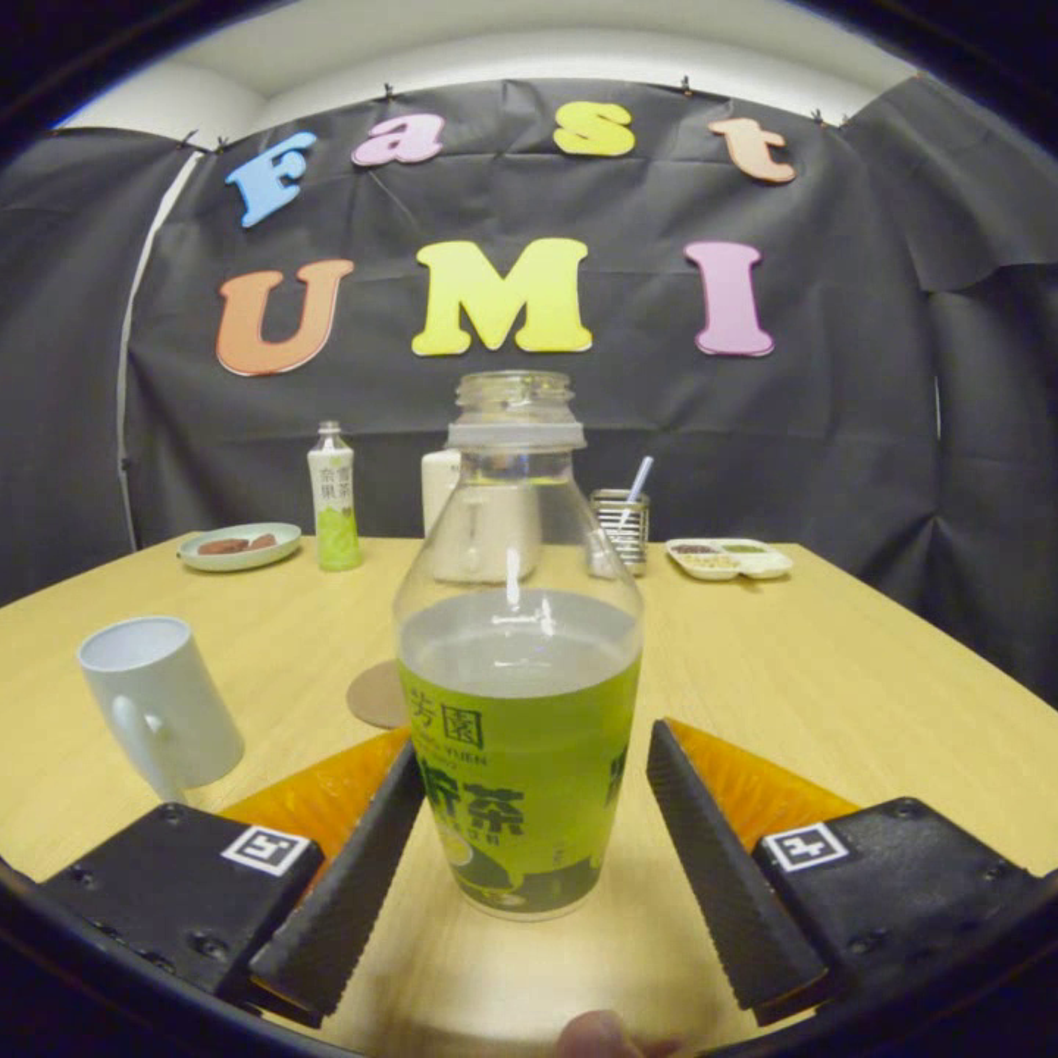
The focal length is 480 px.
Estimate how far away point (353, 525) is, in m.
0.60
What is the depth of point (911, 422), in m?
0.67
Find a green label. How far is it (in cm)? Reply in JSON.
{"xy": [519, 754], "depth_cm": 8.7}
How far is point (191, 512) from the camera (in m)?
0.86
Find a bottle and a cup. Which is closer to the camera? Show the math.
Bottle: pixel (519, 597), depth ≈ 9.3 cm
Cup: pixel (147, 656), depth ≈ 16.2 cm
Comparison: 9.3 < 16.2
Closer to the camera: bottle
